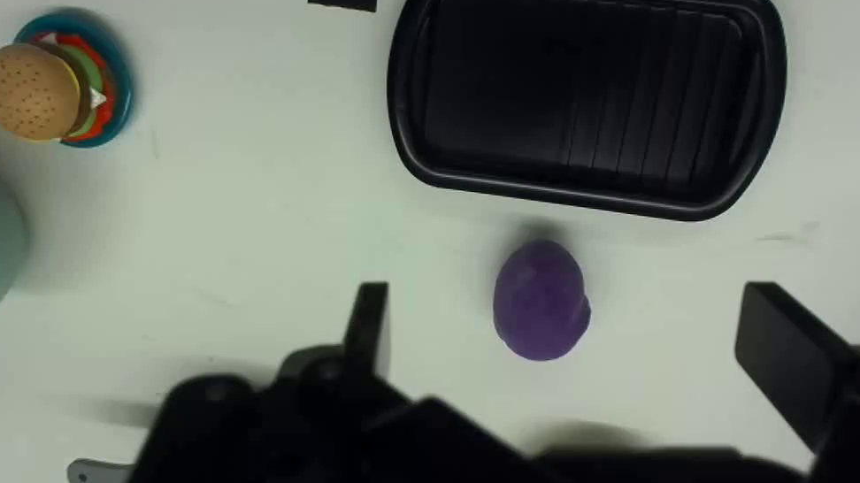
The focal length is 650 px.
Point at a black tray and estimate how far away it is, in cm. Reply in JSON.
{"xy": [766, 81], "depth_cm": 42.5}
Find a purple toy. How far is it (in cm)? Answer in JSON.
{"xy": [541, 301], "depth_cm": 44.6}
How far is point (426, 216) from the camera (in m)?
0.50
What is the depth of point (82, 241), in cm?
54.2
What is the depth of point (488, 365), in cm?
52.9
